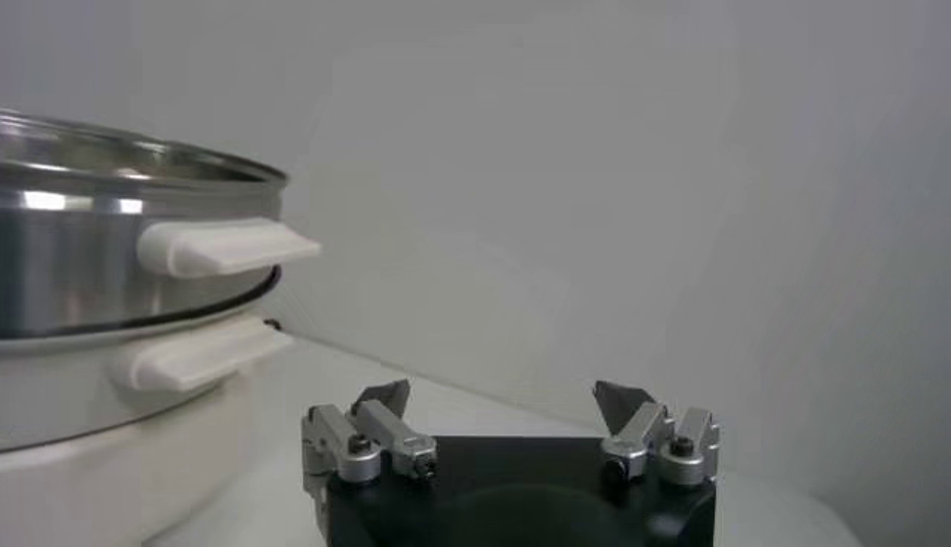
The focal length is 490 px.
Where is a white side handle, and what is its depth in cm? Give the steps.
Location: (225, 244)
Endpoints: (137, 252), (318, 243)
Apparent size = sqrt((318 - 137)^2 + (252 - 243)^2) = 181 px
Real size ≈ 9.5 cm
Depth = focal length * real size / apparent size = 490 * 9.5 / 181 = 25.7 cm
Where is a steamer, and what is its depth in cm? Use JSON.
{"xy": [104, 268], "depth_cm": 21.6}
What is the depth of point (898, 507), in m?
0.49
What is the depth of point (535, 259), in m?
0.54
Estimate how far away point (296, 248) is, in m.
0.28
